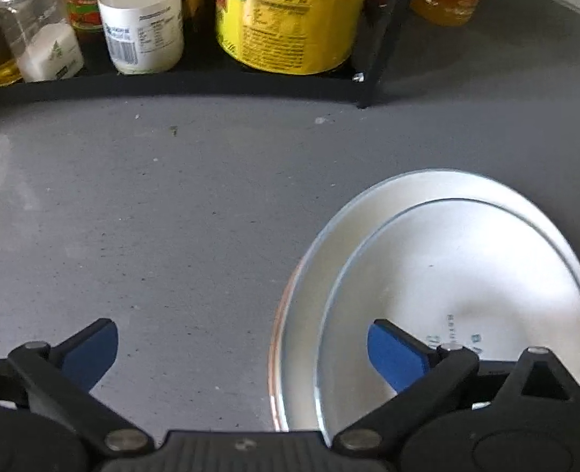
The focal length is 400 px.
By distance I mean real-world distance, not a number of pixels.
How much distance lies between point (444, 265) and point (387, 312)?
0.050m

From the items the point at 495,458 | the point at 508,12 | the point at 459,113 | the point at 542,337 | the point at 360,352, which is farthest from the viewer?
the point at 508,12

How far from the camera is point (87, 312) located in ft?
0.630

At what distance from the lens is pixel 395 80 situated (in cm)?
29.5

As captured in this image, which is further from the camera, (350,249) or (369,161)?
(369,161)

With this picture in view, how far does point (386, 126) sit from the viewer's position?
273 mm

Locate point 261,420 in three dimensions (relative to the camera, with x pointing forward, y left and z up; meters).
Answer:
(0.187, 0.012, -0.093)

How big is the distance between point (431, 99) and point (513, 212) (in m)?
0.126

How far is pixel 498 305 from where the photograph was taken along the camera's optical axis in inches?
8.72

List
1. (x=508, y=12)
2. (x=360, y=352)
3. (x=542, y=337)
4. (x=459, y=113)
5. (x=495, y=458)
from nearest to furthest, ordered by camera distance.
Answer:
1. (x=495, y=458)
2. (x=360, y=352)
3. (x=542, y=337)
4. (x=459, y=113)
5. (x=508, y=12)

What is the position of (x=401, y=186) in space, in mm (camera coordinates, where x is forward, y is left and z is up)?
(197, -57, 24)

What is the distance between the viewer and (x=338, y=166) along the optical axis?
252 mm

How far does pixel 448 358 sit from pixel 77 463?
0.086 meters

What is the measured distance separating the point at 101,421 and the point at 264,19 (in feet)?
0.703

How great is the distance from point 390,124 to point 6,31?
27.4 centimetres

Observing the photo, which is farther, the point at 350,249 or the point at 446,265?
the point at 446,265

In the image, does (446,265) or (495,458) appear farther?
(446,265)

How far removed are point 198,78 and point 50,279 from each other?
0.510 feet

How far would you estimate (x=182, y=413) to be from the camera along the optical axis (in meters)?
0.182

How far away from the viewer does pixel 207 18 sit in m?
0.246

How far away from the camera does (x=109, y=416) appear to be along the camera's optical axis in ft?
0.210

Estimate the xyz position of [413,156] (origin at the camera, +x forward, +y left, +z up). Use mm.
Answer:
(266, -86, 54)

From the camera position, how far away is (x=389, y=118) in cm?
27.7
